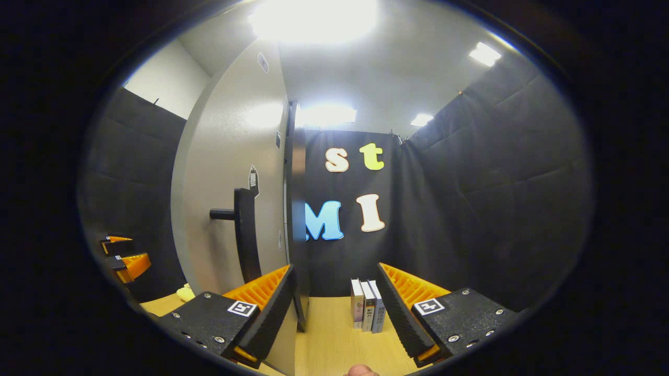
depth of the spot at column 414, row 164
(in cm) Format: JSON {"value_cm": 108.4}
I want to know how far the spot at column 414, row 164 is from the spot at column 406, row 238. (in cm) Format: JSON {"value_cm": 58.9}
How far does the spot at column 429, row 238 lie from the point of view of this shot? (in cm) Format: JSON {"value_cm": 82.4}
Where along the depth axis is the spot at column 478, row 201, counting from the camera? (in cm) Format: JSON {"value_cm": 55.5}
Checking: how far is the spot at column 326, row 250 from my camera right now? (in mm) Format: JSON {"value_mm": 973}
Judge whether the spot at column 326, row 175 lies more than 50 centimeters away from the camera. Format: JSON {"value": true}
